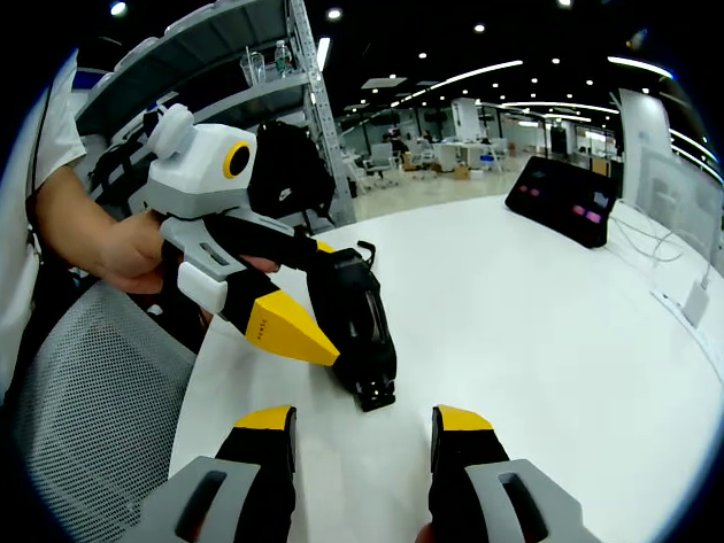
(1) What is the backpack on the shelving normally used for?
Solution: It is normally used for carrying personal belongings on one's back.
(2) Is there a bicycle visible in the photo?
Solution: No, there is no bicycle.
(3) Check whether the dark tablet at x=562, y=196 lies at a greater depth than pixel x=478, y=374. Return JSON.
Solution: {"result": true}
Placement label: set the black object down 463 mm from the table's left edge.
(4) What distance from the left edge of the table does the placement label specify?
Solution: The placement label specifies 463 mm.
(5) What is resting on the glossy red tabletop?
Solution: The tabletop is white, not red.
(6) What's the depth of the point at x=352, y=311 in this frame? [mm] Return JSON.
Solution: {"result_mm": 151}
